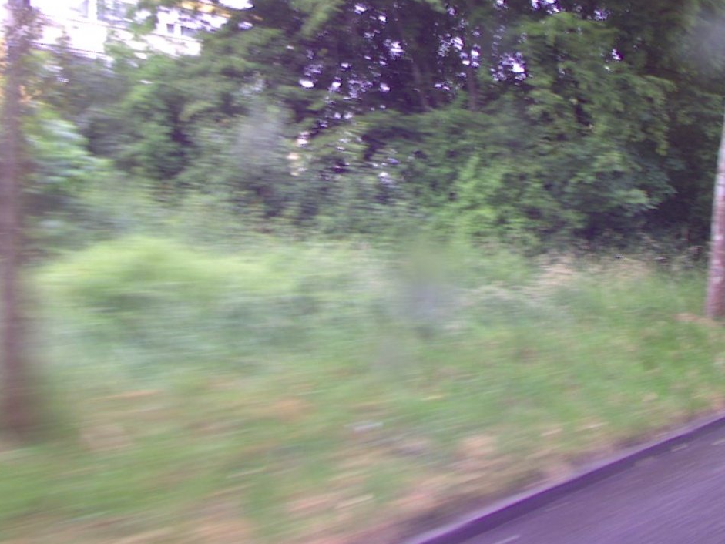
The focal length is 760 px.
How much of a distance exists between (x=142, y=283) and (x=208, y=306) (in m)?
0.66

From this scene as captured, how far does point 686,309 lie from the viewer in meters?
11.9

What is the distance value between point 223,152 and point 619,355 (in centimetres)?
904

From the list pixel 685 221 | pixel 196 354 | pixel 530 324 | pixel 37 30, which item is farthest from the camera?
pixel 685 221

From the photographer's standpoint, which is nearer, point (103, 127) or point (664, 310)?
point (664, 310)

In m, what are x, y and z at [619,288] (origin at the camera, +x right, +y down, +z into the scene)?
(3.88, 0.23, 11.82)

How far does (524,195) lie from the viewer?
1659 centimetres

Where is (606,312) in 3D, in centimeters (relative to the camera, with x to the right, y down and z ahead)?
(359, 56, 1156)

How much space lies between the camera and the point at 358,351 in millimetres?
7804

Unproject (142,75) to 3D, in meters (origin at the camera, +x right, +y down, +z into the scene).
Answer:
(-5.41, -4.63, 18.34)

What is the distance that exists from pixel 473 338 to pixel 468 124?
366 inches

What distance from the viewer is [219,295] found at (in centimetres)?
759

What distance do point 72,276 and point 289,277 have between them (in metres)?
2.42

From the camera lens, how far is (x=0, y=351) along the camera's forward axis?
4.27 metres

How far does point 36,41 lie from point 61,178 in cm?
820

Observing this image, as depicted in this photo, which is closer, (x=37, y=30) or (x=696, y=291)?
(x=37, y=30)

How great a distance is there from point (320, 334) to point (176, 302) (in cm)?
152

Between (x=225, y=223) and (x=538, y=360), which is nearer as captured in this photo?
(x=538, y=360)

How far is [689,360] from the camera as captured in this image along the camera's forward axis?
8.17 m

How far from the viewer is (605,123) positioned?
15.2m

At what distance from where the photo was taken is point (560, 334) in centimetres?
935

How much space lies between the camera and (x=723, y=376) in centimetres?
794

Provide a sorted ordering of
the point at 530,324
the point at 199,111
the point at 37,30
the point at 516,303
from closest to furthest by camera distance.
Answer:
the point at 37,30 < the point at 530,324 < the point at 516,303 < the point at 199,111
